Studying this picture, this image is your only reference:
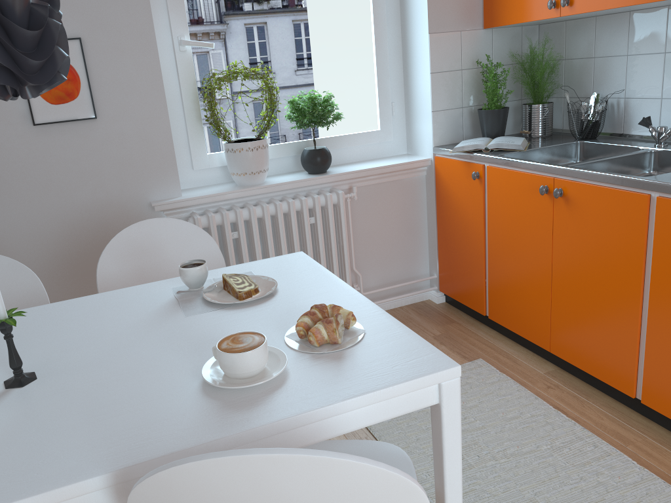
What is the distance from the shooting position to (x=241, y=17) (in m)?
2.73

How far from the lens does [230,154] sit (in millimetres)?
2682

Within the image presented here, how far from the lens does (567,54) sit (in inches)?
114

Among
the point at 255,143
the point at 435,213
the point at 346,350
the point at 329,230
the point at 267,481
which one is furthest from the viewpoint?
the point at 435,213

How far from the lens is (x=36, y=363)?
3.98 ft

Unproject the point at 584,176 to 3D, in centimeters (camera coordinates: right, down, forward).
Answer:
(96, -25, 209)

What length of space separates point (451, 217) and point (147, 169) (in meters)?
1.49

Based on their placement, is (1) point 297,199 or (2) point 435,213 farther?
(2) point 435,213

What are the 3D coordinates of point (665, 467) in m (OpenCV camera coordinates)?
(1.09, 0.70, 1.83)

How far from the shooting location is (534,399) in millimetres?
2242

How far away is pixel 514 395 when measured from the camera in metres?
2.28

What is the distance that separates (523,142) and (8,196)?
227 centimetres

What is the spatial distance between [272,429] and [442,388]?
0.32m

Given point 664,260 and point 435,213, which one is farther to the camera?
point 435,213

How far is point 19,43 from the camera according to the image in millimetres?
831

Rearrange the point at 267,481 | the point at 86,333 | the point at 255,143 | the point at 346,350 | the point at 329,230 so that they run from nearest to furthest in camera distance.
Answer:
the point at 267,481 → the point at 346,350 → the point at 86,333 → the point at 255,143 → the point at 329,230

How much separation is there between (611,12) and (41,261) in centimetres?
266

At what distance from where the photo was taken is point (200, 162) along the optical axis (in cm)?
281

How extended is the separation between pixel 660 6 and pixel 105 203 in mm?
2488

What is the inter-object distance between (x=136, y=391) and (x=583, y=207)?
173cm

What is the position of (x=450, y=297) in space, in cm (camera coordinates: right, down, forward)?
(71, 28, 310)

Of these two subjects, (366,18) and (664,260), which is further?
(366,18)

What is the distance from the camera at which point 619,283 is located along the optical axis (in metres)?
2.03
